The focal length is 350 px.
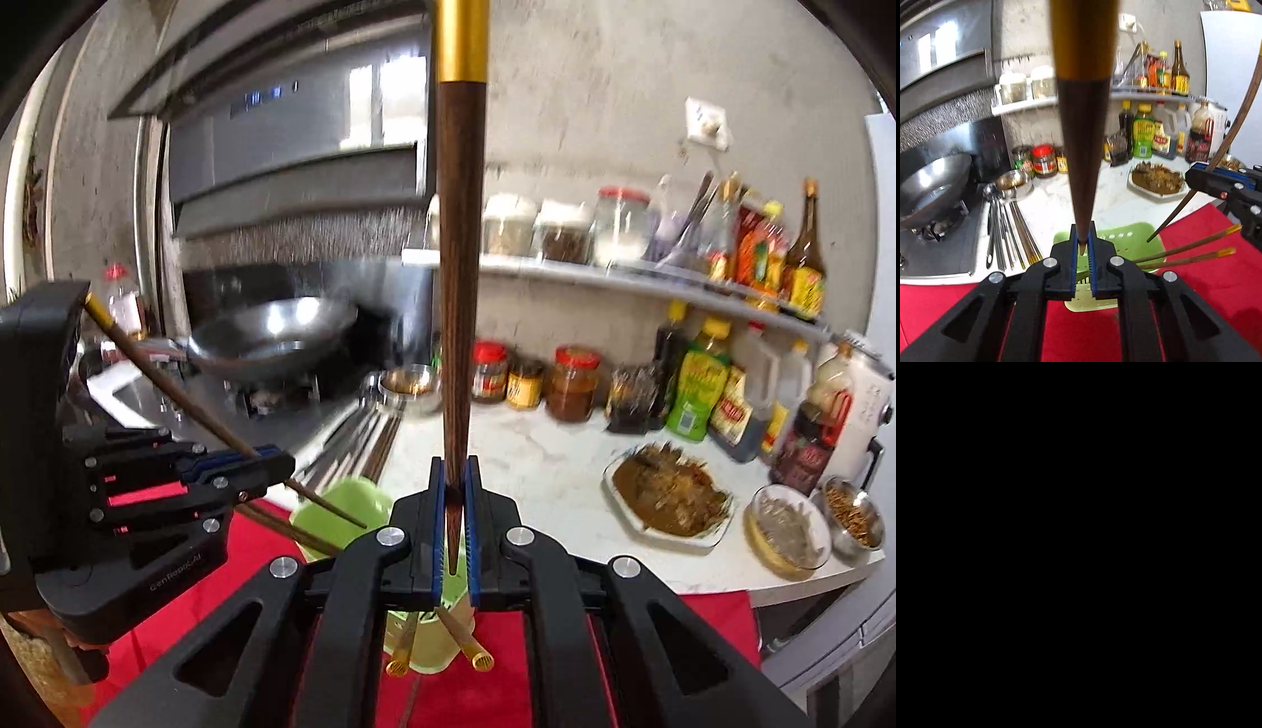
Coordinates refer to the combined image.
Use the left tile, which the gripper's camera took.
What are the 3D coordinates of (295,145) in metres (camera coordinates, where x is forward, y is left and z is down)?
(0.557, 0.336, -0.510)

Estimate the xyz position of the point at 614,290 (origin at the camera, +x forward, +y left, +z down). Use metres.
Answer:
(0.571, -0.297, -0.171)

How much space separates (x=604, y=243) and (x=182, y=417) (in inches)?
33.23

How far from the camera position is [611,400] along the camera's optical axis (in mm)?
602

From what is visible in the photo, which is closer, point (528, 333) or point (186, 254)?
point (528, 333)

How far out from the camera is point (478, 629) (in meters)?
0.274

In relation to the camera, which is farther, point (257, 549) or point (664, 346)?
point (664, 346)

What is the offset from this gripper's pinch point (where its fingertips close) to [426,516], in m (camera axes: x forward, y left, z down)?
(-0.041, 0.008, 0.000)

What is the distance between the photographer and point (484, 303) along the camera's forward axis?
666 millimetres

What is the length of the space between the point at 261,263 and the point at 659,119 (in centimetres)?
96.5

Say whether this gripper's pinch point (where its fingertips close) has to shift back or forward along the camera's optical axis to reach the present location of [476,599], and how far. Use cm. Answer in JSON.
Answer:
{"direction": "back", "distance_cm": 6.4}

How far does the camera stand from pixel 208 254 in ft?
2.687

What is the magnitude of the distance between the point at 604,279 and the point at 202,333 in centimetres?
75.9

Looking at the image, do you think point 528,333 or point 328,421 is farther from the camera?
point 528,333

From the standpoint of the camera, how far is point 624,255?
17.61 inches

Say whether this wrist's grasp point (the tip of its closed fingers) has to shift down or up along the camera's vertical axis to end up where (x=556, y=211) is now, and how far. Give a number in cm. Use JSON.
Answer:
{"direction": "up", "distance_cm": 30.0}

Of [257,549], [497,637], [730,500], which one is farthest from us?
[730,500]

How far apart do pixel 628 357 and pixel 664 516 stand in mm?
339

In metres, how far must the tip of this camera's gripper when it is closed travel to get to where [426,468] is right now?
0.389

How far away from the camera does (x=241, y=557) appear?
12.55 inches

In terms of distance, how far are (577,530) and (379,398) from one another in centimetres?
41.5

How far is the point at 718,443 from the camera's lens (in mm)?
531

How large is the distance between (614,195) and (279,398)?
0.680m

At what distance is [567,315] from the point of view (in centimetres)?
62.2

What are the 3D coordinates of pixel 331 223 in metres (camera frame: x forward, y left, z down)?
(0.676, 0.269, -0.355)

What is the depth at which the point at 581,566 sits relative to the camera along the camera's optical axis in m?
0.072

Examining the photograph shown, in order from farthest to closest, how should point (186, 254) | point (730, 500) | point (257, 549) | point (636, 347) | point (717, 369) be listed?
1. point (186, 254)
2. point (636, 347)
3. point (717, 369)
4. point (730, 500)
5. point (257, 549)
